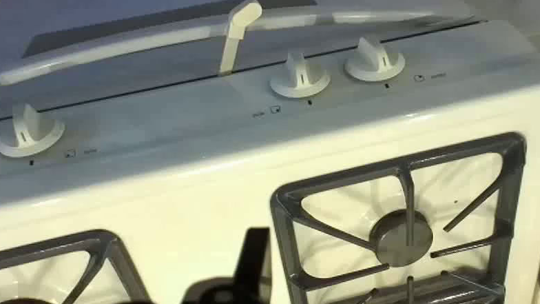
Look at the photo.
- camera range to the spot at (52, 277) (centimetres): 51.5
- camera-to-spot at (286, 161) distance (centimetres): 45.1
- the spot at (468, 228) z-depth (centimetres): 54.8
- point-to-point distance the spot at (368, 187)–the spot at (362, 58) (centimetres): 13.1
